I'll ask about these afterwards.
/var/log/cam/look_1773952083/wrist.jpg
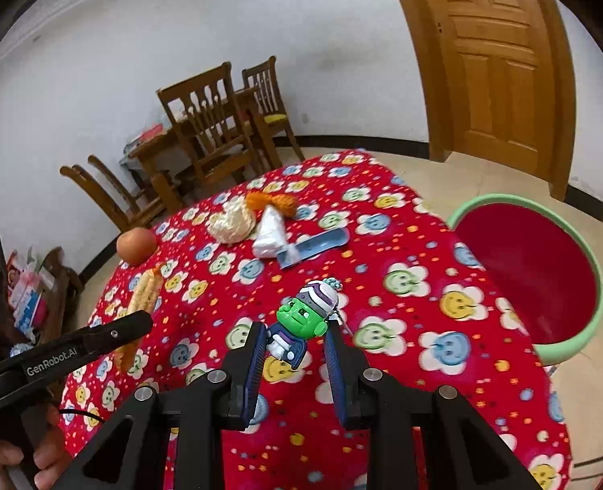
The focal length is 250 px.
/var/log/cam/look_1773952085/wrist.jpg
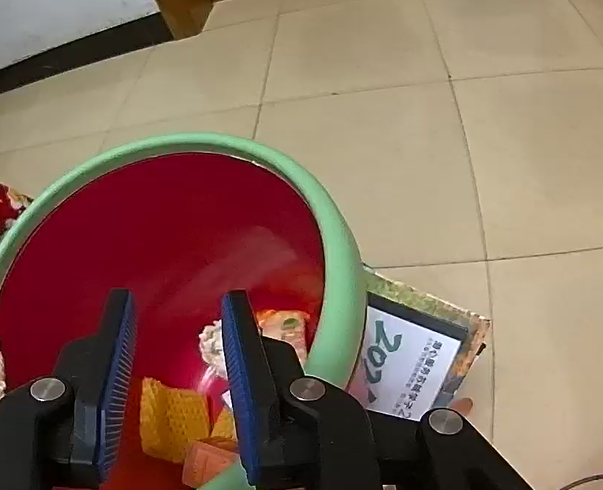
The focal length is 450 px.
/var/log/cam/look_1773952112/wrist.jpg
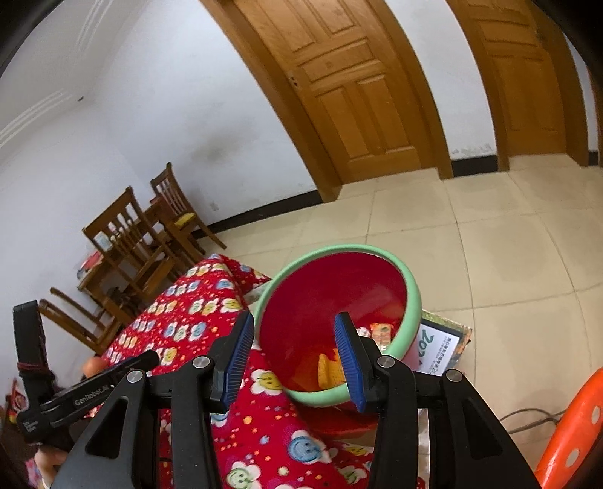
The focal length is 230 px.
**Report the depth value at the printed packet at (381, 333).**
43.6 centimetres.

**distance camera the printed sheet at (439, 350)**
37.3 centimetres.

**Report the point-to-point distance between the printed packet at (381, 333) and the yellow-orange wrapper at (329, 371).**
12.8 centimetres.

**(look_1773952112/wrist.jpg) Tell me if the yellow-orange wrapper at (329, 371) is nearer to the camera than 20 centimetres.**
No.

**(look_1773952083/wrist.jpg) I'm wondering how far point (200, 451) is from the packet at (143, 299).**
15.8 centimetres.

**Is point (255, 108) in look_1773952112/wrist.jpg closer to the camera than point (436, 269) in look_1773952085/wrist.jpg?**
No.

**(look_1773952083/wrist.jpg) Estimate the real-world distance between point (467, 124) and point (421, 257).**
169.7 centimetres.

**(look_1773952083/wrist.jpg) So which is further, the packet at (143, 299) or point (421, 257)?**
Point (421, 257).

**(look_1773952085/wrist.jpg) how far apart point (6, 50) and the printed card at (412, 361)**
201.5 centimetres.

